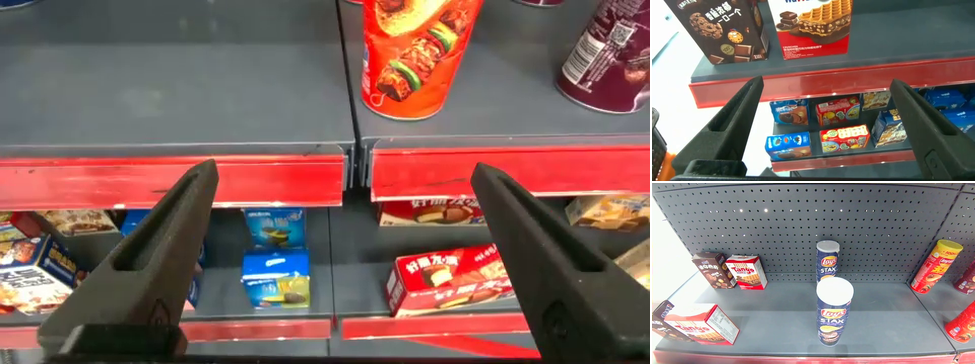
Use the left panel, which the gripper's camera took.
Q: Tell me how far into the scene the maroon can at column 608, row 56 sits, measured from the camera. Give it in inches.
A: 9.5 in
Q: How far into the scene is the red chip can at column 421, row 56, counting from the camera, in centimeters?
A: 21.8 cm
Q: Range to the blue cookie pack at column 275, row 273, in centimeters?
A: 49.2 cm
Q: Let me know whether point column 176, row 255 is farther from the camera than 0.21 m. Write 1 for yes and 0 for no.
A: 0
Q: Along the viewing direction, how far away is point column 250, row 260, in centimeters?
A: 50.2 cm
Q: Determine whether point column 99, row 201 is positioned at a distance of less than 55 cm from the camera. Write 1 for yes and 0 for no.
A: 1
